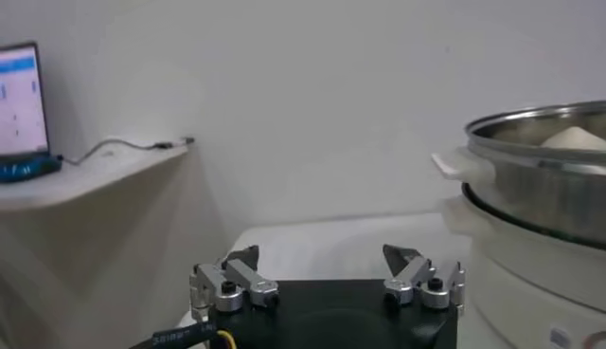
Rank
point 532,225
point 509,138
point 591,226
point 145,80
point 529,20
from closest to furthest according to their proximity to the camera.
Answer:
point 591,226, point 532,225, point 509,138, point 529,20, point 145,80

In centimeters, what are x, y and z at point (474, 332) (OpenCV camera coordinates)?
(19.0, 17.4, 34.7)

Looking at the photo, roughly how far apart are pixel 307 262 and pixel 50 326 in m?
0.818

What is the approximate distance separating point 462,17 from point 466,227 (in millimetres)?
421

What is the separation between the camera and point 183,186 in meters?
0.705

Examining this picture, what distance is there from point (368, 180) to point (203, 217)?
1.268 ft

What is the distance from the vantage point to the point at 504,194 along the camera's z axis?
0.285 meters

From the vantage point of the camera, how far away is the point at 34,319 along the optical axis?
849 millimetres

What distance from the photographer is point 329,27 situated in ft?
1.910

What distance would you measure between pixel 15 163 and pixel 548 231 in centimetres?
68.2

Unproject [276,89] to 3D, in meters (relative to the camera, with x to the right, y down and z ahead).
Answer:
(-0.059, -0.177, 0.628)

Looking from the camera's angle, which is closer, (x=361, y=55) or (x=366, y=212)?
(x=361, y=55)

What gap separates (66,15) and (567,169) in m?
0.854

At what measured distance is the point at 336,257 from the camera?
1.771ft

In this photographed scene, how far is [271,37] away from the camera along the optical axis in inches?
23.57

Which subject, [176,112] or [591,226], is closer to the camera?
[591,226]

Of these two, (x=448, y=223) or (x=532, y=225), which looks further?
(x=448, y=223)

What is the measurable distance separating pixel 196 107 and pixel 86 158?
0.812 feet

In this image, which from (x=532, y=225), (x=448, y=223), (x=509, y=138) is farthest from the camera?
(x=509, y=138)

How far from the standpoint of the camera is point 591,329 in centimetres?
24.6

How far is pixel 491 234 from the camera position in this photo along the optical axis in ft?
1.002

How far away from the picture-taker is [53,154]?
2.351 feet

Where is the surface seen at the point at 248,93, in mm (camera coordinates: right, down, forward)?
(-118, -171, 636)
